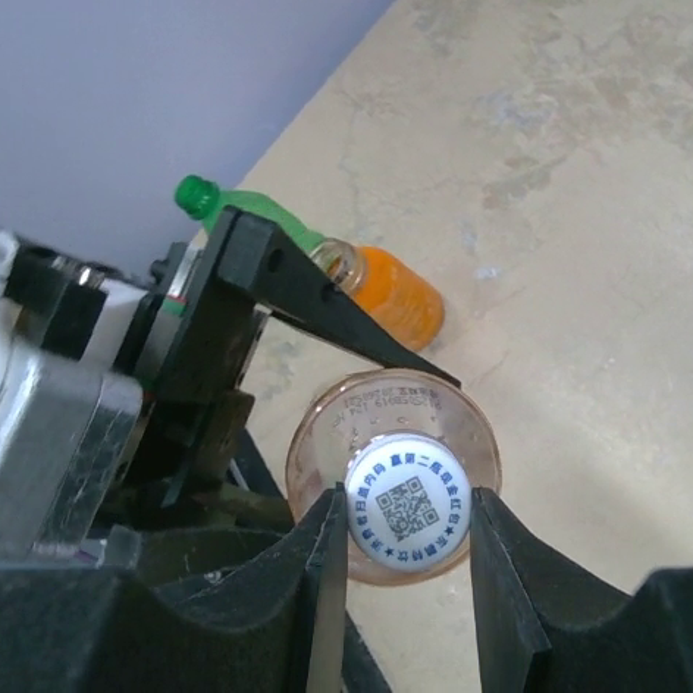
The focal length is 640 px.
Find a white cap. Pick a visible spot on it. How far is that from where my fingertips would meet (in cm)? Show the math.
Where the fingertips would meet: at (410, 505), depth ≈ 14.6 cm
White cap: at (407, 486), depth ≈ 13.1 cm
Forward = object depth − fingertip depth = 13.1 − 14.6 = -1.5 cm
Right of the fingertips ≈ 0.0 cm
Down from the fingertips ≈ -0.7 cm
Total distance = √(forward² + right² + down²) = √((-1.5)² + 0.0² + (-0.7)²) = 1.7 cm
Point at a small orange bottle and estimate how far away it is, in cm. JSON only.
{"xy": [394, 295], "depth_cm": 44.8}
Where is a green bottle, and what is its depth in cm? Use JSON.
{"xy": [191, 200], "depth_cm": 46.0}
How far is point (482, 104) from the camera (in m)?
0.554
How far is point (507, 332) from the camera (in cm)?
47.3
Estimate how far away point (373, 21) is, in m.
0.687
